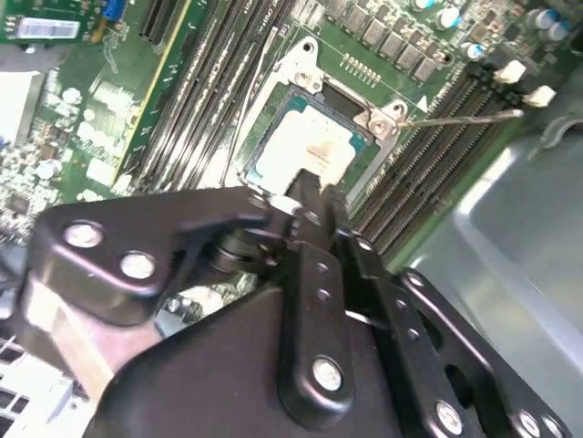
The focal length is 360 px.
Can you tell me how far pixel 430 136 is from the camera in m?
0.20

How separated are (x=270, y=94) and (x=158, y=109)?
56 mm

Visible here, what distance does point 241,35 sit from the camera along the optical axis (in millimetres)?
173

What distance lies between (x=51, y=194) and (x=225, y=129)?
0.11 metres

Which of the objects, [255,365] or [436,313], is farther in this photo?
[436,313]

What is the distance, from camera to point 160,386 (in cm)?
5.5

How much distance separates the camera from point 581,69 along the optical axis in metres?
0.18

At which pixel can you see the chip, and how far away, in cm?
(305,147), 19.1 cm

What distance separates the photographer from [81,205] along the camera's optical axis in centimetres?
7.6

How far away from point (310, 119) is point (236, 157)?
46 mm

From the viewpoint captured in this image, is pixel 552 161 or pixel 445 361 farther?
pixel 552 161

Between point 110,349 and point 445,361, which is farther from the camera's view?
point 445,361

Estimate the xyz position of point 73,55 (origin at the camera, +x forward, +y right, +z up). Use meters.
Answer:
(0.179, -0.109, 0.081)

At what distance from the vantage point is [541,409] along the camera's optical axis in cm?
9.0

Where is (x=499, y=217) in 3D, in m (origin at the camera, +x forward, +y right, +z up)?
(0.184, 0.108, -0.001)

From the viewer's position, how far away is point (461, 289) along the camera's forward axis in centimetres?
18.0

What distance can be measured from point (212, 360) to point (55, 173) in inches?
7.61

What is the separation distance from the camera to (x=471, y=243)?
0.19 m
